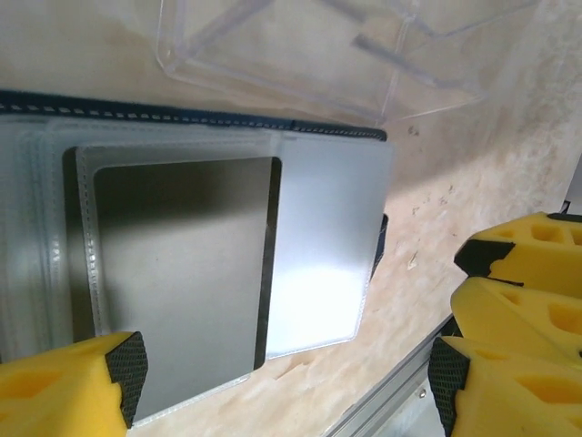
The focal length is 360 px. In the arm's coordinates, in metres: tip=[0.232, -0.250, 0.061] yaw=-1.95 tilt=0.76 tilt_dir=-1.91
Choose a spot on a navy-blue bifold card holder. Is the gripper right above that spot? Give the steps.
Navy-blue bifold card holder: pixel (328, 237)
Where the gripper would land: (215, 294)
Gap right in the image ≈ 0.050 m
Gap up in the image ≈ 0.006 m
Image right, in the arm's axes = (cos(yaw), sin(yaw)) = (cos(-1.95), sin(-1.95)) = (-0.370, -0.929)
Image up, in the arm's axes = (-sin(yaw), cos(yaw)) = (0.929, -0.370)
Move = gap right · image right + gap up · image up = 0.050 · (-0.370, -0.929) + 0.006 · (0.929, -0.370) = (-0.013, -0.049) m
Goal = tip + move = (0.232, -0.250) + (-0.013, -0.049) = (0.219, -0.299) m
Length of the move = √((-0.013)² + (-0.049)²) = 0.051 m
Lined up (within 0.02 m)? 0.051 ≥ 0.02, so no
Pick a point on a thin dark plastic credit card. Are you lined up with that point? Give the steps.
Thin dark plastic credit card: pixel (182, 274)
Where the gripper would land: (215, 294)
Gap right in the image ≈ -0.010 m
Gap up in the image ≈ 0.012 m
Image right, in the arm's axes = (cos(yaw), sin(yaw)) = (cos(-1.95), sin(-1.95)) = (-0.370, -0.929)
Image up, in the arm's axes = (-sin(yaw), cos(yaw)) = (0.929, -0.370)
Move = gap right · image right + gap up · image up = -0.010 · (-0.370, -0.929) + 0.012 · (0.929, -0.370) = (0.015, 0.005) m
Goal = tip + move = (0.232, -0.250) + (0.015, 0.005) = (0.247, -0.245) m
Length of the move = √(0.015² + 0.005²) = 0.016 m
Lined up (within 0.02 m)? 0.016 < 0.02, so yes
